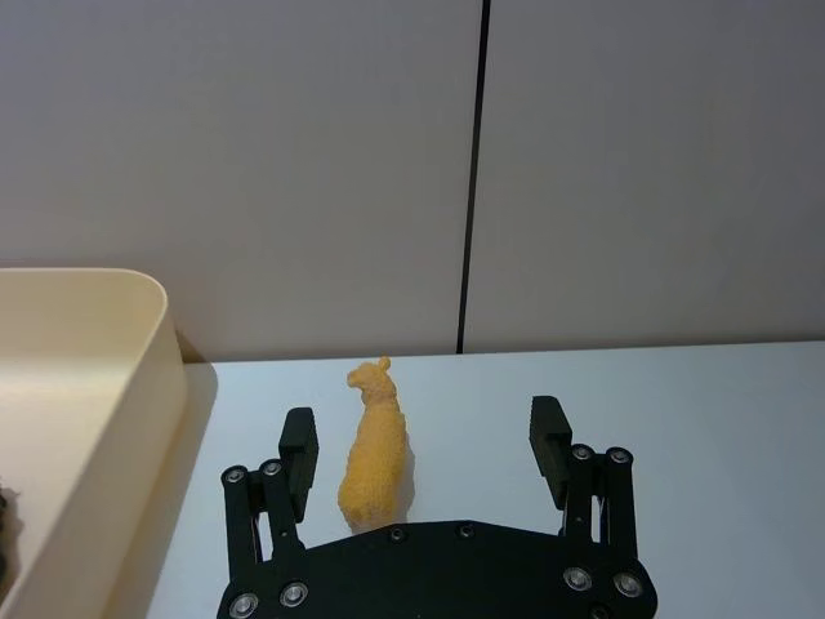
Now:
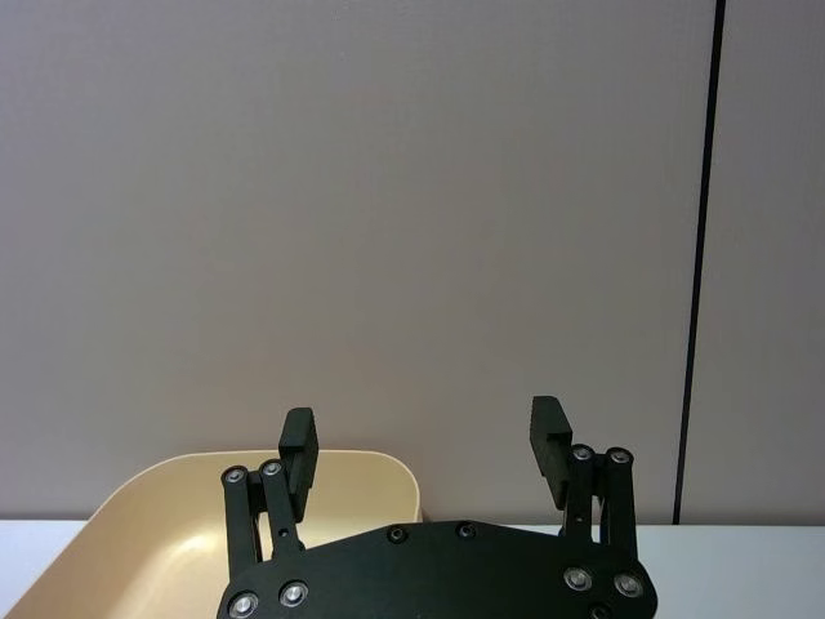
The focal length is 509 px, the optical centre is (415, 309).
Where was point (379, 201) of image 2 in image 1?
out of view
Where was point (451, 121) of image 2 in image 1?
out of view
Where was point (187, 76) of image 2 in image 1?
out of view
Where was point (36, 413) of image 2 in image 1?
out of view
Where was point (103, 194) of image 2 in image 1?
out of view
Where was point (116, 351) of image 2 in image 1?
out of view
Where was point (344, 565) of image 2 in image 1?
on the gripper
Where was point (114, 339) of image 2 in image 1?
out of view
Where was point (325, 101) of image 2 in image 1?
out of view
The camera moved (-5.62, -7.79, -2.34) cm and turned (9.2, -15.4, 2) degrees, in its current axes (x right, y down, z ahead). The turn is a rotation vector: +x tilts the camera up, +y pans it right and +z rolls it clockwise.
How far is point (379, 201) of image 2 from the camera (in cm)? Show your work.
In image 1: out of view, so can't triangulate
Depth ≈ 30.8 cm
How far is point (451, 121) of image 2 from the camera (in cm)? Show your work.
In image 1: out of view, so can't triangulate
Depth ≈ 28.2 cm
